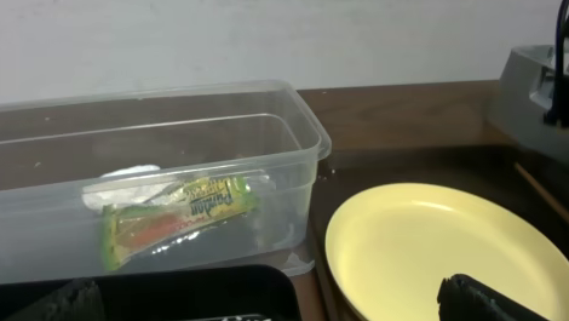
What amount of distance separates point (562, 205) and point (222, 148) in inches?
13.42

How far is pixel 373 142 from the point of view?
49.7cm

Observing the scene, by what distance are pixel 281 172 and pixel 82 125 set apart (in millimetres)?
191

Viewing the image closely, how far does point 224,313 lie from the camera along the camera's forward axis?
0.887 feet

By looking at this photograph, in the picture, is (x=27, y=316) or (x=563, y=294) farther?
(x=563, y=294)

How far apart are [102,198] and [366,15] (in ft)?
1.60

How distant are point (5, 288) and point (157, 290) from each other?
0.297 feet

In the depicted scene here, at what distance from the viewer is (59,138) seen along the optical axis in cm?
33.5

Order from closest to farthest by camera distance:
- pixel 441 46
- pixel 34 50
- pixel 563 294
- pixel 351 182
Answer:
pixel 563 294, pixel 351 182, pixel 34 50, pixel 441 46

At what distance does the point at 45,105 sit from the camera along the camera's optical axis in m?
0.32

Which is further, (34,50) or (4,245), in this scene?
(34,50)

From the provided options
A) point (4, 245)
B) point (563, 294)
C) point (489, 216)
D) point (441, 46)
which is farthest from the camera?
point (441, 46)

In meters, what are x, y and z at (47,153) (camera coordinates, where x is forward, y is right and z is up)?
(0.337, -0.209, 0.006)

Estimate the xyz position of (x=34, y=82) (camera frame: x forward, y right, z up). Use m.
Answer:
(0.535, -0.352, 0.109)

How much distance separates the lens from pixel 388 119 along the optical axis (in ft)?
1.82

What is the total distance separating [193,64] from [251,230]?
0.36 meters

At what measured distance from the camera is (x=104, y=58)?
54.0 cm

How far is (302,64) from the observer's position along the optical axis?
0.61 metres

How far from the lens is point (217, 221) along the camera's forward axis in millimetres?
276

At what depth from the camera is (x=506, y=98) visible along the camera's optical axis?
0.53 m

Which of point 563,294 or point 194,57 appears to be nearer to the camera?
point 563,294

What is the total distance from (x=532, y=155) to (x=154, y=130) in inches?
16.53

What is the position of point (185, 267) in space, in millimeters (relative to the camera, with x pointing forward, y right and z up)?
(295, -75, -81)
